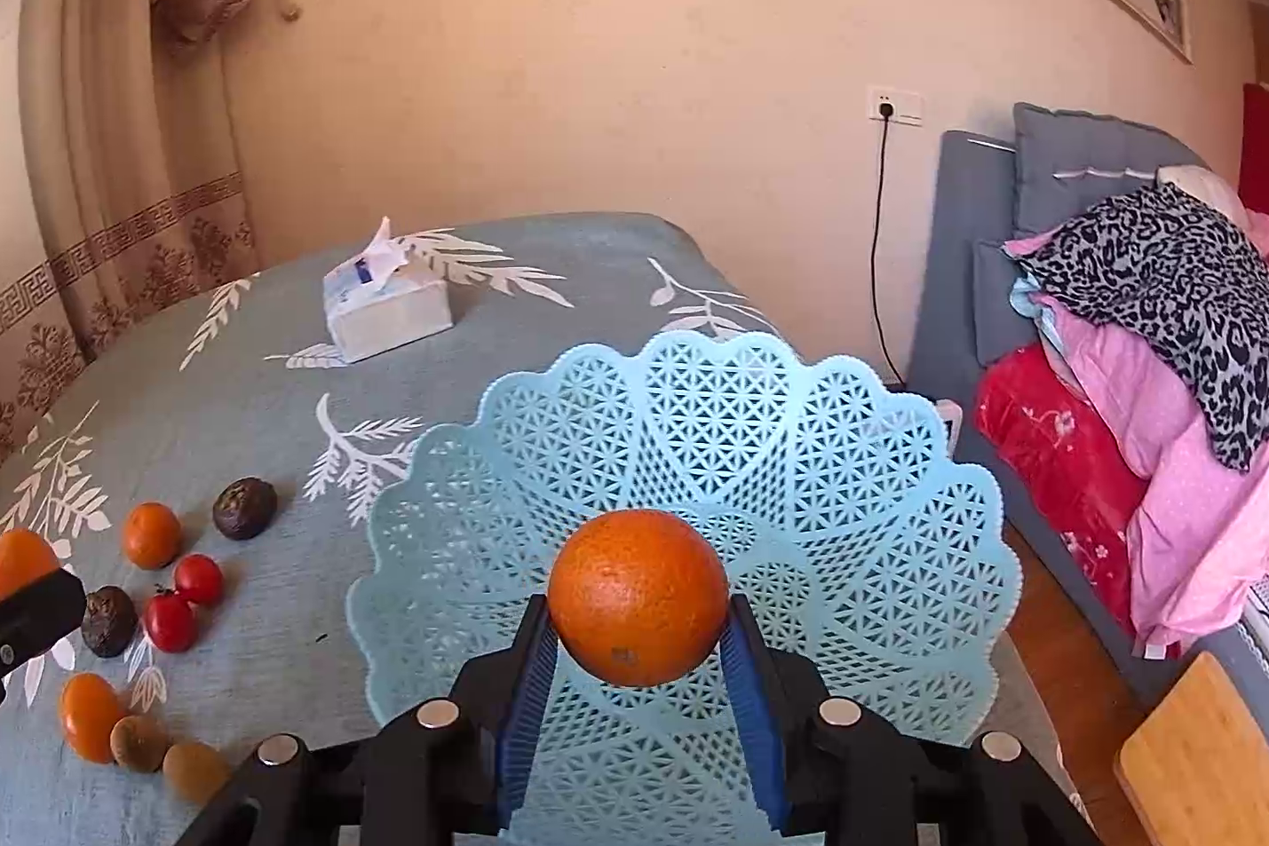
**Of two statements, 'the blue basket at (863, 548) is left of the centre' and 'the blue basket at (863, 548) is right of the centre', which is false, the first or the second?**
the first

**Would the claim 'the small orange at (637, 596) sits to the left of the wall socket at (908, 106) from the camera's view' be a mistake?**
no

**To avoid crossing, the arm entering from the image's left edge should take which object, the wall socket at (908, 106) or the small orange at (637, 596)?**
the small orange

